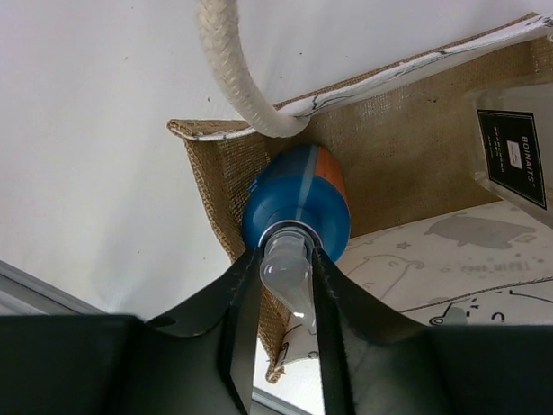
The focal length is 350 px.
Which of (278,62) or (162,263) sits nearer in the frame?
(278,62)

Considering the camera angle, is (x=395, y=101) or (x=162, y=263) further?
(x=162, y=263)

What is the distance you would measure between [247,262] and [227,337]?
0.175 ft

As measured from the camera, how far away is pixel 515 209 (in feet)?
0.793

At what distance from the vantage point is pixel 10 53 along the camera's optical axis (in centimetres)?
32.5

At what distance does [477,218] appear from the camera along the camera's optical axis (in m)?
0.248

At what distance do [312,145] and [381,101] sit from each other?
6.4 cm

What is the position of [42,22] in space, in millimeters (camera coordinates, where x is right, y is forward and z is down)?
(-205, 311, -163)

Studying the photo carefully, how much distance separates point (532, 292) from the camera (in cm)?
16.2

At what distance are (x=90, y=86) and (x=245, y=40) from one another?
0.494 feet

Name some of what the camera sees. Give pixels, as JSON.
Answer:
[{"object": "clear-whitish bottle", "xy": [521, 148]}]

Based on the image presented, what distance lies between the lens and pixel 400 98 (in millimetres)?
272

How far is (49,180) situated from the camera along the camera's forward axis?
0.355m

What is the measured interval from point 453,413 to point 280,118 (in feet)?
0.372

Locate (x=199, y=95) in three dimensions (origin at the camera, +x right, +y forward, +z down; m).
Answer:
(-0.067, 0.304, -0.096)

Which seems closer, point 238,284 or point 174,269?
point 238,284

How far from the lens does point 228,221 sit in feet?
0.572

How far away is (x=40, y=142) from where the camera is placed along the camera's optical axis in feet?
1.132
